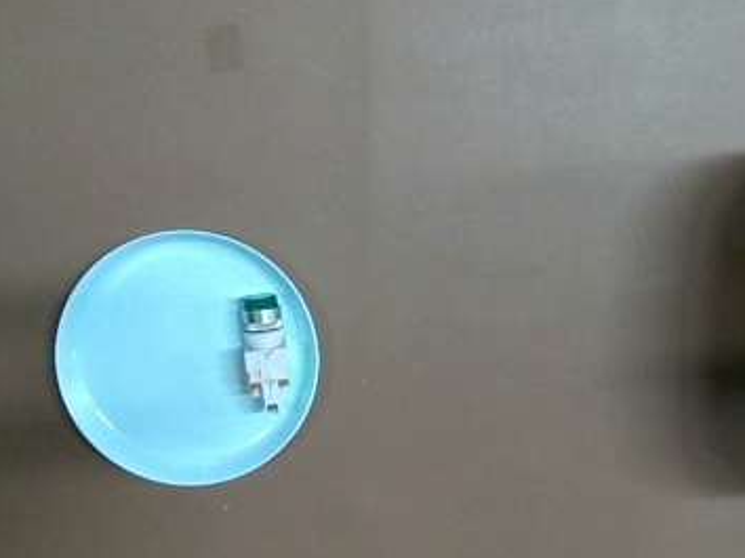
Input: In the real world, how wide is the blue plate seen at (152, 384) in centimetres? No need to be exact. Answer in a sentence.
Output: It's about 18 cm across.
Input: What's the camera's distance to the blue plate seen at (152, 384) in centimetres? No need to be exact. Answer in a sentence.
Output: Its depth is about 58 cm.
